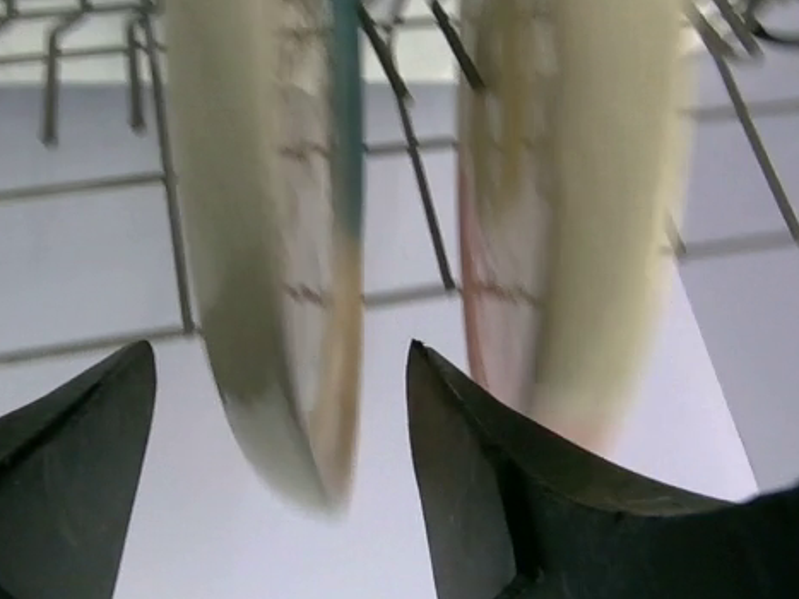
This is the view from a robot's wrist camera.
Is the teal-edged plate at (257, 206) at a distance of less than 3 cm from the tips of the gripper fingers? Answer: no
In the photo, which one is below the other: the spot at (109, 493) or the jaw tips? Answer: the spot at (109, 493)
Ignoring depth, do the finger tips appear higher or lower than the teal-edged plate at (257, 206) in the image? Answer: lower
